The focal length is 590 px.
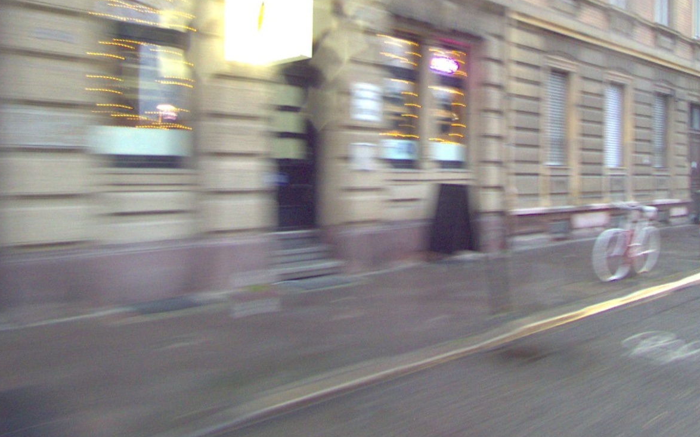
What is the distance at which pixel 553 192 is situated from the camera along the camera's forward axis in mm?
11818

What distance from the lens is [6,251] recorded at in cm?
559

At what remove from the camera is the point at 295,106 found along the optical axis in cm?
829

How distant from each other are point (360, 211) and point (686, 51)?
12.6 m

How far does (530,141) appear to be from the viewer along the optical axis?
11.0 m

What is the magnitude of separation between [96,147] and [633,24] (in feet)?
41.2

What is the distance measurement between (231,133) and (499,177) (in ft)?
17.7

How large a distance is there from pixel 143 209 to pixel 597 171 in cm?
997

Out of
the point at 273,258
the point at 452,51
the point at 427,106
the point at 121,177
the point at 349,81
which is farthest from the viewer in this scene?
the point at 452,51

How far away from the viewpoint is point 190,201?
22.4ft

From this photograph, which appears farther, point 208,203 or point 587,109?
point 587,109

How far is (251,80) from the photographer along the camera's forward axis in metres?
7.02

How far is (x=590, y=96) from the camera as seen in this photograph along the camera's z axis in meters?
12.5

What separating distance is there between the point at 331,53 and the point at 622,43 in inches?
325

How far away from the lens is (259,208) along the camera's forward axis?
7.20 meters

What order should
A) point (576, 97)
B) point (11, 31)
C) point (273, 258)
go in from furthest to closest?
1. point (576, 97)
2. point (273, 258)
3. point (11, 31)

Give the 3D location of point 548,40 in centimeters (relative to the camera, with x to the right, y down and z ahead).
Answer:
(383, -332, 1123)

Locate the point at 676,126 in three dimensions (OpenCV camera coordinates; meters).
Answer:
(8.67, -2.37, 15.64)

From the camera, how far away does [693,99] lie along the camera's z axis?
1679 centimetres

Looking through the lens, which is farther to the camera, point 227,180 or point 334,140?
point 334,140

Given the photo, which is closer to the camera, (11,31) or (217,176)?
(11,31)

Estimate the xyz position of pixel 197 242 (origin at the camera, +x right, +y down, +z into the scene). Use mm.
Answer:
(-1752, 258, 6828)

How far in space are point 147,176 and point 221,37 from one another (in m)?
1.76
